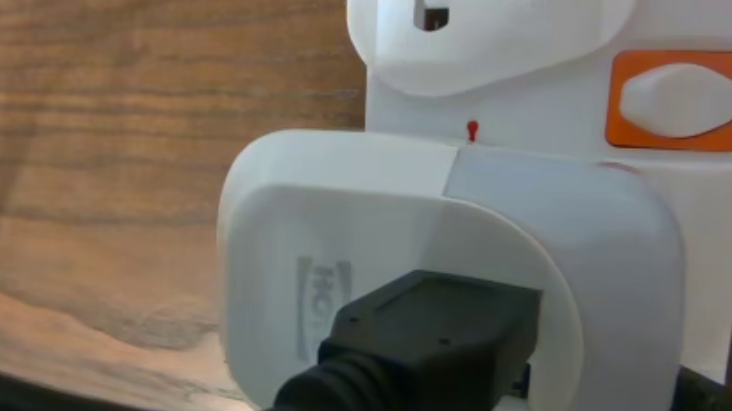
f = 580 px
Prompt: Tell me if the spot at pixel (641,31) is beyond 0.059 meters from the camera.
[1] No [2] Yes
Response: 2

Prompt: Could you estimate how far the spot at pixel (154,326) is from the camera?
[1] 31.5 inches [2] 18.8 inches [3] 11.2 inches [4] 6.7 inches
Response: 4

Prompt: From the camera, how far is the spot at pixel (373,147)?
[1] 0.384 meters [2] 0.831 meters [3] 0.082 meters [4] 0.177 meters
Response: 3

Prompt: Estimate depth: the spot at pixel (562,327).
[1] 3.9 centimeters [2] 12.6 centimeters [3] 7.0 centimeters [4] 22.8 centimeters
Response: 3

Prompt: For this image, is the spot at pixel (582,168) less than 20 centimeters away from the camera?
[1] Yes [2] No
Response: 1

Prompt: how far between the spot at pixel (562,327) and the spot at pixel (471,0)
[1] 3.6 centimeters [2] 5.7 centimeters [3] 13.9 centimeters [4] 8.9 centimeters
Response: 2

